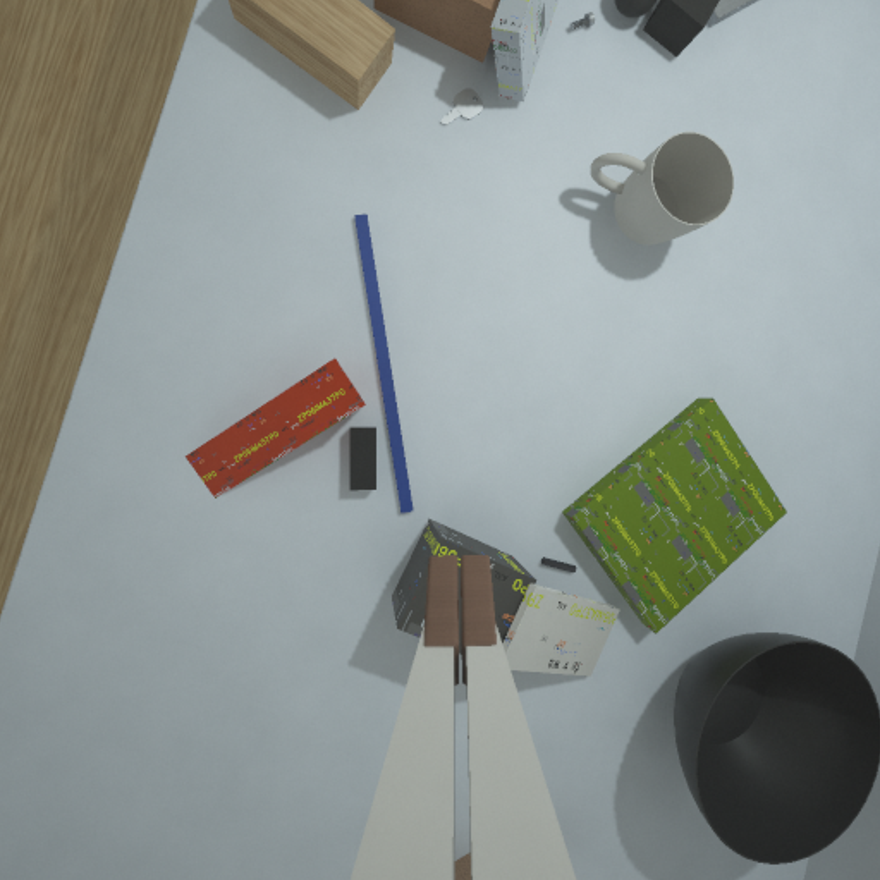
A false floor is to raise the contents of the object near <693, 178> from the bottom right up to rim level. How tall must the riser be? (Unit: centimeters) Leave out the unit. 7.5
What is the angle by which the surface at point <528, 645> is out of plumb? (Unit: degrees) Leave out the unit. 59
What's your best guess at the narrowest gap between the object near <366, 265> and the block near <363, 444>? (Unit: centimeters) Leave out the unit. 1.0
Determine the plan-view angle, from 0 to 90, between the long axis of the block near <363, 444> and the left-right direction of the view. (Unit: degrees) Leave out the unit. 90
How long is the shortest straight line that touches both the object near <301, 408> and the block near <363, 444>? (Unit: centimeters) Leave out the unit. 1.0
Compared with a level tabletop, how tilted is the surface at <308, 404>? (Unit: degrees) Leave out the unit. 23
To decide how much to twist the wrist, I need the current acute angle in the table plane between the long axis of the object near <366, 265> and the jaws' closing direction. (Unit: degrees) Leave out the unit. 82
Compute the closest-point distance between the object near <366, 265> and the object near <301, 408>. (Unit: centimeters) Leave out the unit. 1.7
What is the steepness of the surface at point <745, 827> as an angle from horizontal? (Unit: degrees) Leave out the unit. 72
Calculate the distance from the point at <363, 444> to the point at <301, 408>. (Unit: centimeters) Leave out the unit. 6.4
